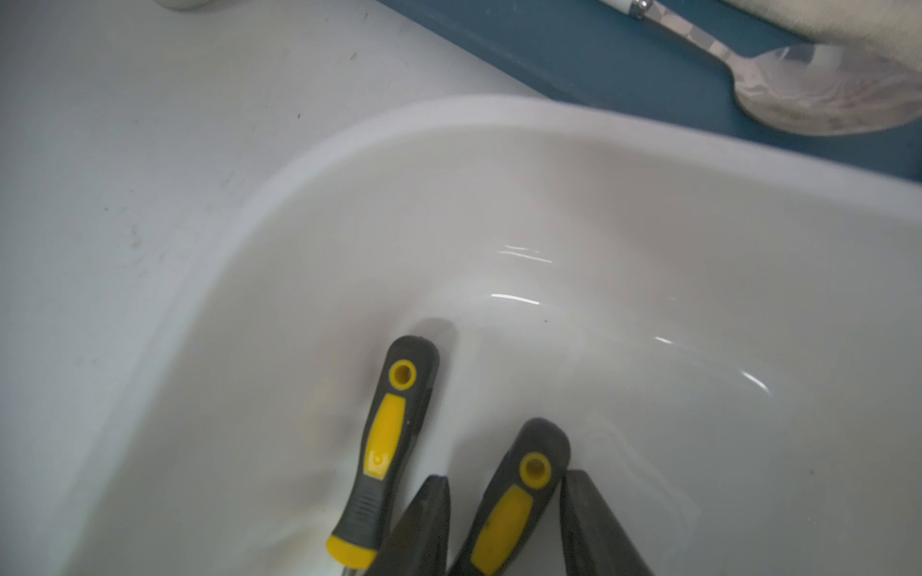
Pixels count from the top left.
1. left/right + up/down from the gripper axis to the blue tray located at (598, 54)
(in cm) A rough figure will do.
Right: 4 centimetres / up: 11 centimetres.
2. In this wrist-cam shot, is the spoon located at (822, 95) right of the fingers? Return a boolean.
True
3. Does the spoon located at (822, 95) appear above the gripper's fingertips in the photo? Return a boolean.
True.
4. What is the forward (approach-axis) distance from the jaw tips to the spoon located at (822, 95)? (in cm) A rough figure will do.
6 centimetres.
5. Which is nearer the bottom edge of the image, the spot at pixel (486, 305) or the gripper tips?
The gripper tips.
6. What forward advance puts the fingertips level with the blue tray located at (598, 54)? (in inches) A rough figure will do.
4 inches.
